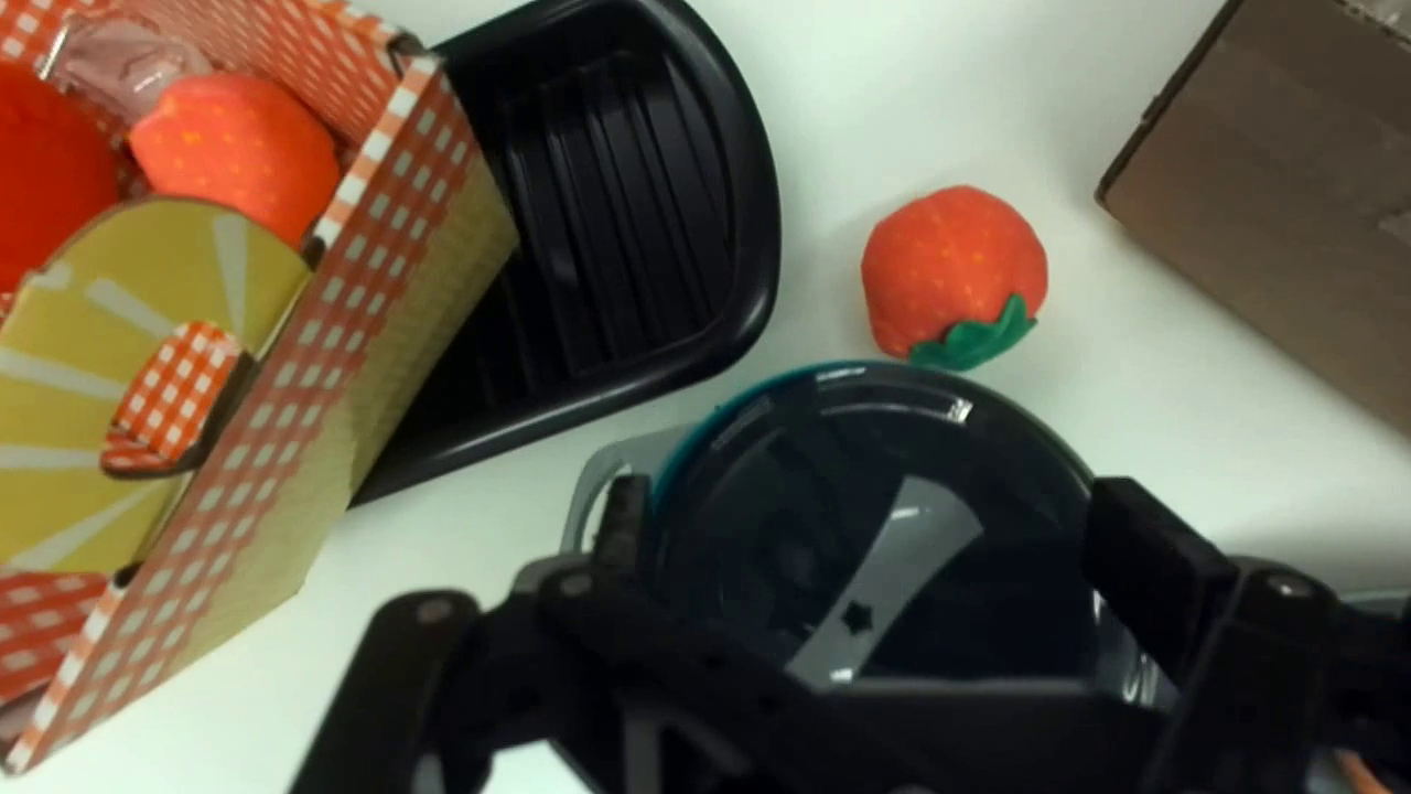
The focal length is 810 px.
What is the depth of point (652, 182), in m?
0.301
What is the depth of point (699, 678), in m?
0.089
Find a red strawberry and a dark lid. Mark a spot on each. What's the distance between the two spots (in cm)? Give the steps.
Red strawberry: at (954, 266), depth ≈ 23.0 cm
Dark lid: at (832, 501), depth ≈ 17.9 cm
Offset in the image plane ≈ 7.4 cm
Depth offset = 23.0 - 17.9 = 5.1 cm
Total distance = √(offset in the image plane² + depth offset²) = √(7.4² + 5.1²) = 9.0 cm
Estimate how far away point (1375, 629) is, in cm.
11.2
